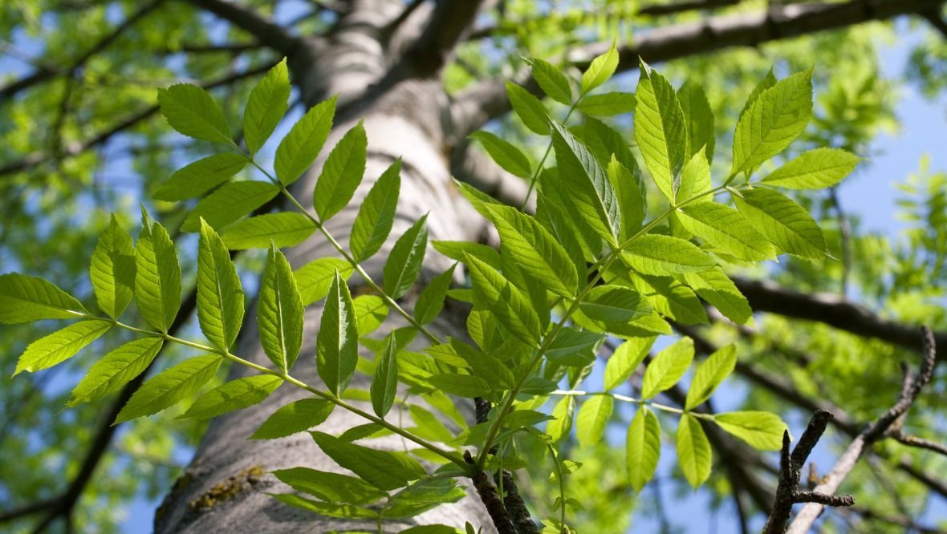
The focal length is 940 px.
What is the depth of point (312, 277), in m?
0.566
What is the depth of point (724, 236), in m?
0.461
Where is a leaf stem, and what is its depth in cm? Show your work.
Location: (303, 386)
Edge pixels: (95, 317), (468, 465)
Apparent size = sqrt((468 - 95)^2 + (465 - 317)^2) = 401 px
Physical size ≈ 19.6 cm
Distance from the camera = focal length * physical size / apparent size = 940 * 19.6 / 401 = 45.9 cm
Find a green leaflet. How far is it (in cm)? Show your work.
Location: (660, 131)
Edge pixels: (647, 63), (672, 200)
Apparent size = sqrt((672 - 647)^2 + (200 - 63)^2) = 139 px
Physical size ≈ 6.8 cm
Distance from the camera = focal length * physical size / apparent size = 940 * 6.8 / 139 = 46.0 cm
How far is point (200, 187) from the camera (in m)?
0.549
